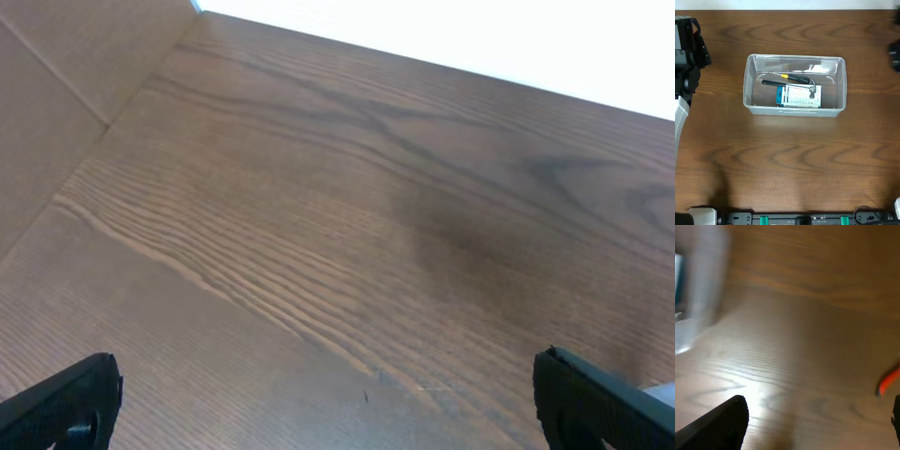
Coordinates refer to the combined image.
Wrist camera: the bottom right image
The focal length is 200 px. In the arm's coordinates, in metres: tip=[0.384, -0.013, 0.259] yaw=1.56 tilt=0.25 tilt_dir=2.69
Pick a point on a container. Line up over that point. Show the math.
Container: at (678, 318)
Where the gripper would land: (801, 325)
Offset right in the image ≈ -0.206 m
Offset up in the image ≈ 0.012 m
Image right, in the arm's axes = (cos(yaw), sin(yaw)) = (cos(1.56), sin(1.56)) = (0.011, 1.000)
Image up, in the arm's axes = (-sin(yaw), cos(yaw)) = (-1.000, 0.011)
Move = offset right × image right + offset up × image up = -0.206 × (0.011, 1.000) + 0.012 × (-1.000, 0.011) = (-0.014, -0.206) m
Target = tip + move = (0.384, -0.013) + (-0.014, -0.206) = (0.370, -0.219) m
Distance to move = √((-0.014)² + (-0.206)²) = 0.206 m
Lined up already (within 0.02 m)? 0.206 ≥ 0.02, so no
